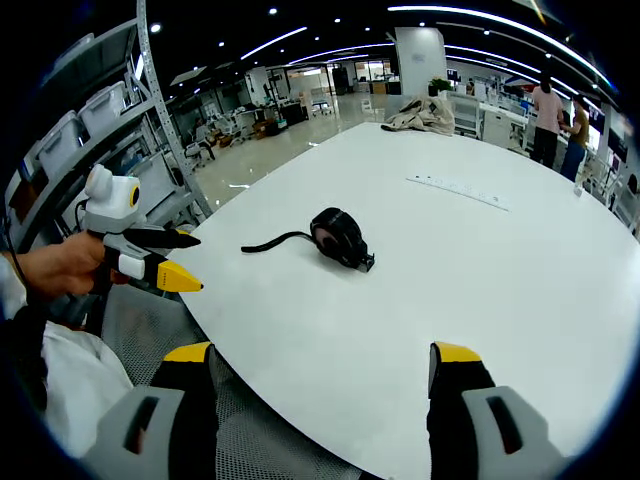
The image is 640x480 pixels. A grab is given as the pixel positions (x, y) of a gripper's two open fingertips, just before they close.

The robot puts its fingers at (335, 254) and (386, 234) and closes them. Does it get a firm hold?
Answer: No

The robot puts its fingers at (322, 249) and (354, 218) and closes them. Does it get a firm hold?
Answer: Yes

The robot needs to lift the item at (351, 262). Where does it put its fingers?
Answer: [[308, 239], [359, 222]]

